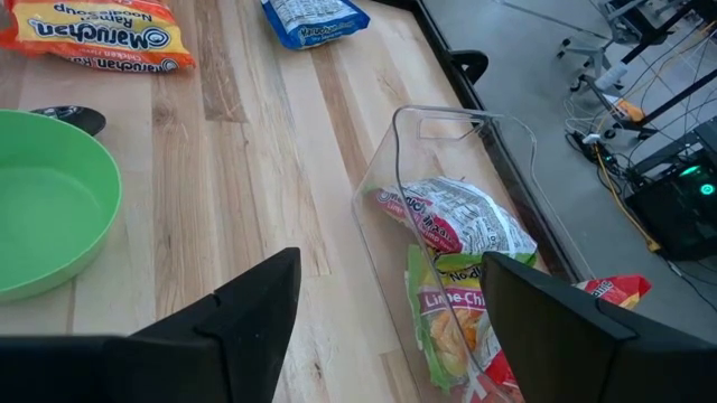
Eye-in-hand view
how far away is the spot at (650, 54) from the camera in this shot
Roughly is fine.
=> 315 cm from the camera.
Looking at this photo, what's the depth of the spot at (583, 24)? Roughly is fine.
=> Estimated at 387 cm.
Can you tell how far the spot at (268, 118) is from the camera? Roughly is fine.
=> About 37 cm from the camera.
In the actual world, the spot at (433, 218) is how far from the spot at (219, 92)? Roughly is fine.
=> The distance is about 24 cm.
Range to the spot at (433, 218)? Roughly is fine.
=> Looks like 30 cm.
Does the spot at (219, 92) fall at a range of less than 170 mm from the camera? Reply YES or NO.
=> NO
